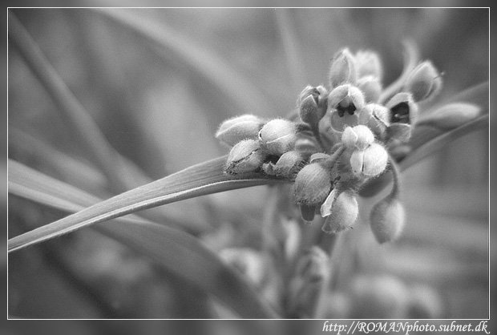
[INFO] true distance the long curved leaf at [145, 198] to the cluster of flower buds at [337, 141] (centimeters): 6.0
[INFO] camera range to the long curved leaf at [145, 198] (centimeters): 22.0
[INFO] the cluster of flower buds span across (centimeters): 6.7
